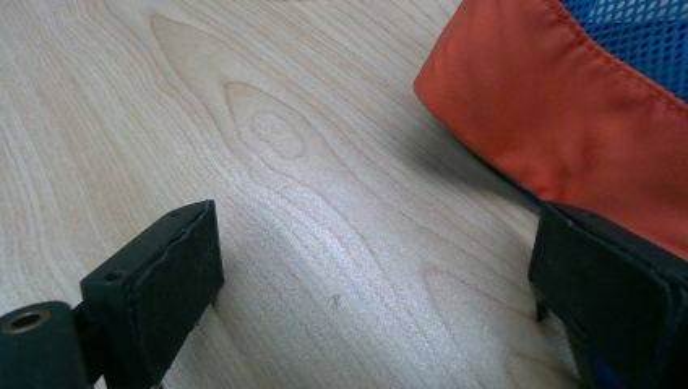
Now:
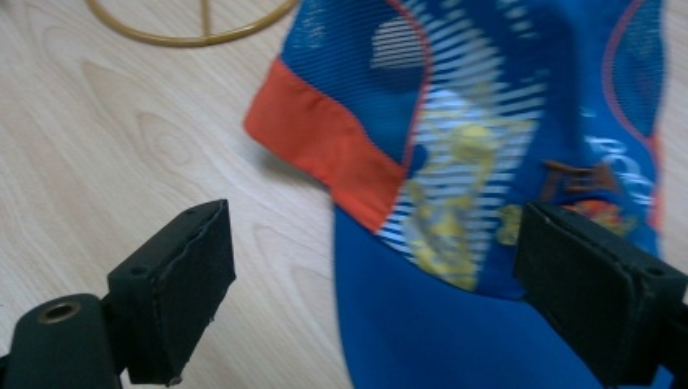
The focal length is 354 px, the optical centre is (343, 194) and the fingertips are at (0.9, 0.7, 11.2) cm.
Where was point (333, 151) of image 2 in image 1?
[575, 143]
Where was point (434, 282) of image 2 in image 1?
out of view
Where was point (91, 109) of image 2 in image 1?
[159, 75]
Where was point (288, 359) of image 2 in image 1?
out of view
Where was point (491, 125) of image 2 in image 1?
out of view
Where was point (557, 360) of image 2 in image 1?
out of view
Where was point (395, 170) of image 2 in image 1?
out of view
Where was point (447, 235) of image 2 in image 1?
out of view
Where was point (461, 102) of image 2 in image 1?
out of view
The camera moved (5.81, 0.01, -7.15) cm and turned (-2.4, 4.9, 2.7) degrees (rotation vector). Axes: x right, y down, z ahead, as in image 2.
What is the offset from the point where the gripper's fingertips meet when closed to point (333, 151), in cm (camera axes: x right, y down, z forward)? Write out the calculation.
Match in image 1: (575, 143)
Lens distortion: small
Corrected for the turn = (575, 143) rotated by (2.4, -4.9, -2.7) degrees = (533, 121)
Disparity in x = 533 − 333 = 200 px
Pixels from centre = 533 − 343 = 190 px
Depth = (focal length × move right − pixels from centre × move ahead) / disparity = (354 × 5.81 − 190 × (-7.15)) / 200 = (2056.74 − (-1358.5)) / 200 = 3415.24 / 200 = 17.1 cm
Right of the camera = (x − centre x) × depth / focal length = (333 − 343) × 17.1 / 354 = -0.5 cm
Down from the camera = (y − centre y) × depth / focal length = (151 − 194) × 17.1 / 354 = -2.1 cm
Offset = (right, down, depth) − fingertips = (-0.5, -2.1, 17.1) − (0.9, 0.7, 11.2) = (-1.4, -2.8, 5.9) cm
Between the fingers? no
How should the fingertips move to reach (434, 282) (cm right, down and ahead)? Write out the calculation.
Match in image 1: out of view, so can't triangulate
Depth by eye ≈ 13.8 cm
Right of the camera = (x − centre x) × depth / focal length = (434 − 343) × 13.8 / 354 = 3.5 cm
Down from the camera = (y − centre y) × depth / focal length = (282 − 194) × 13.8 / 354 = 3.4 cm
Offset = (right, down, depth) − fingertips = (3.5, 3.4, 13.8) − (0.9, 0.7, 11.2) = (2.6, 2.7, 2.6) cm
Between the fingers? no
